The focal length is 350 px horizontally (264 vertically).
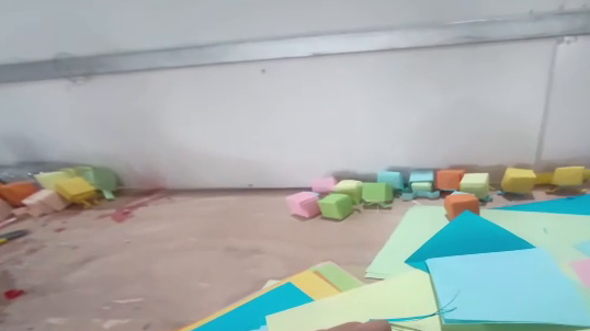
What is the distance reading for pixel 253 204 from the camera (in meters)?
0.697

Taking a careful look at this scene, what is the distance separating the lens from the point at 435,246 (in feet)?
1.303

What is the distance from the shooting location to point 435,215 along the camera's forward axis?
498mm

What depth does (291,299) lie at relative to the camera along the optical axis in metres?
0.390

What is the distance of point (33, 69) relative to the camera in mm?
779

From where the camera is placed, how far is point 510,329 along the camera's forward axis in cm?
24.7

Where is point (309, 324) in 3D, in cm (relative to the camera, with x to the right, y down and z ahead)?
(0.4, 20.9, 33.1)

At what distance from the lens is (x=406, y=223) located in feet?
1.616

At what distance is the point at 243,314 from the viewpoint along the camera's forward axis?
0.387 metres

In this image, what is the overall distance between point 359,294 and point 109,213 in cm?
61.3

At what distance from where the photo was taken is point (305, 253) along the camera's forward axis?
0.487 meters

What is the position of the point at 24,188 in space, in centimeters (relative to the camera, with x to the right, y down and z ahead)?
(-50.2, 8.2, 90.3)

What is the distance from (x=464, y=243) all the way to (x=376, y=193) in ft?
0.675

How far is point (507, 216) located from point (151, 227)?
0.596 metres

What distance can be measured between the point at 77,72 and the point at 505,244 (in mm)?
733

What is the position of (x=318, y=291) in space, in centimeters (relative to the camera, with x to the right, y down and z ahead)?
(1.8, 18.7, 38.7)

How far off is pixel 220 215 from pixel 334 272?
0.315 meters

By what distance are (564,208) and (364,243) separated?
0.307 meters
